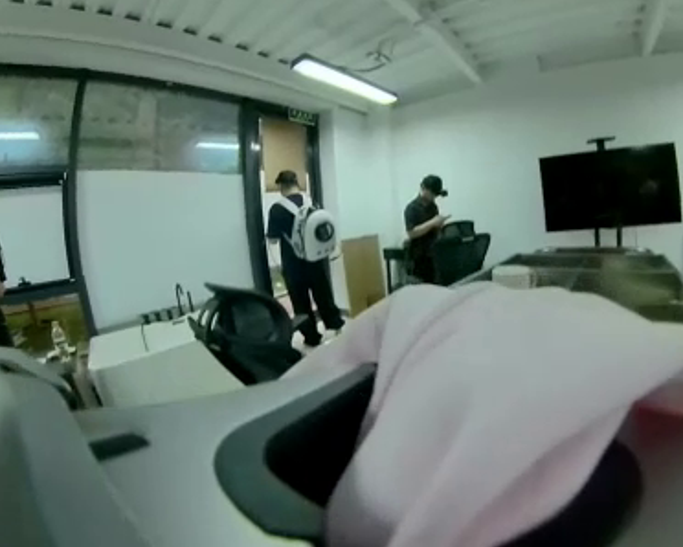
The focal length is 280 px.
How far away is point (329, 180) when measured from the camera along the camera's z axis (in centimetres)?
338.9

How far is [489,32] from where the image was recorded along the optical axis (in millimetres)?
1656

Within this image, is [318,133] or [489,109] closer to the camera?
[489,109]

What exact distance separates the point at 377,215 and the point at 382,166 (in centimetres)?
67.9

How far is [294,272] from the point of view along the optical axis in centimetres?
266.0

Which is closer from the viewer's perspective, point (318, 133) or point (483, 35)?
point (483, 35)

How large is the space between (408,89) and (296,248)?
2.47m

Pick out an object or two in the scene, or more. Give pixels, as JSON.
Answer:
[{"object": "pink cloth", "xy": [489, 404]}]

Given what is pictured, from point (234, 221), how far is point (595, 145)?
3.78 meters

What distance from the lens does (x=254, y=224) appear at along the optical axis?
3.08 meters

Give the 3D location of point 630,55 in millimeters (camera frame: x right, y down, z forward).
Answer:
(2566, -2031, 1140)

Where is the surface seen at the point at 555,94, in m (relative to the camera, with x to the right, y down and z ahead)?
(2.040, -1.791, 1.834)

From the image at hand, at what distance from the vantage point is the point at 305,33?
1.99 meters

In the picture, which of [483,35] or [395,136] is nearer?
[483,35]

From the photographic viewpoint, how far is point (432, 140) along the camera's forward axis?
3001 mm

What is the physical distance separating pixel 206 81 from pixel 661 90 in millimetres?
4413

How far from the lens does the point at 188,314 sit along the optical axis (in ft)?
8.47

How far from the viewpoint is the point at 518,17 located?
1372 mm
